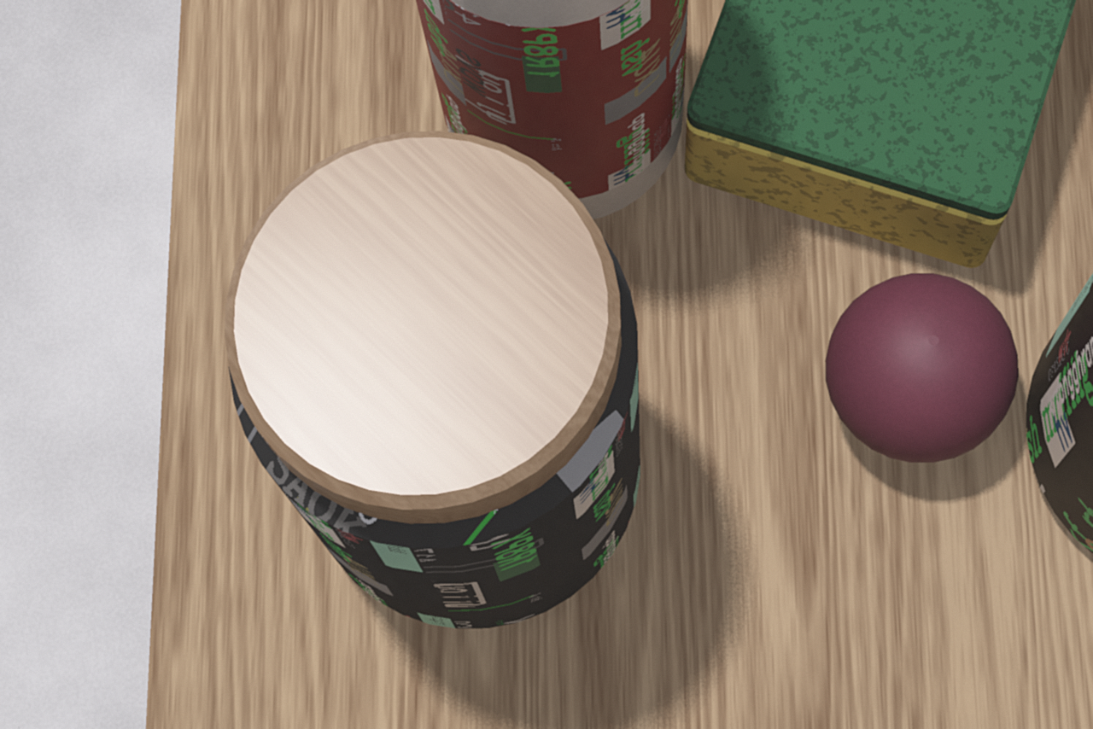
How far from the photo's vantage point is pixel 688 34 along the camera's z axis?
0.476 m

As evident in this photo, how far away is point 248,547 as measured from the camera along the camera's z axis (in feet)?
1.467

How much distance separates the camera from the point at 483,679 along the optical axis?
0.437 metres

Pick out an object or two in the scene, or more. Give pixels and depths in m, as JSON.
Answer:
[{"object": "ball", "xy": [921, 368], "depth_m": 0.411}]

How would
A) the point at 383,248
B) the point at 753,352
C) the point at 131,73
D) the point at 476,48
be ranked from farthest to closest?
the point at 131,73
the point at 753,352
the point at 476,48
the point at 383,248

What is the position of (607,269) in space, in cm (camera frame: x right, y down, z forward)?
(1.0, -1.6, 34.2)

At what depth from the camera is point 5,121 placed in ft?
1.579

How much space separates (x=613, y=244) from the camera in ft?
1.518

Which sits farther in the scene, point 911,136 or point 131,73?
point 131,73

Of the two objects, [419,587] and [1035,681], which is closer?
[419,587]

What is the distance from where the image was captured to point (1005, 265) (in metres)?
0.457

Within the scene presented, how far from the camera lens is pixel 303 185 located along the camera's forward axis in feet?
1.143

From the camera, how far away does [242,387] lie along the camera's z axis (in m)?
0.340

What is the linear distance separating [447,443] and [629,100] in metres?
0.105

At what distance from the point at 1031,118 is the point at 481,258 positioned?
0.143 meters

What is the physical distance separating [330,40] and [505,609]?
14.7 cm

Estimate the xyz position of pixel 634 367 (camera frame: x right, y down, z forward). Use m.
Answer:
(0.015, 0.001, 0.357)
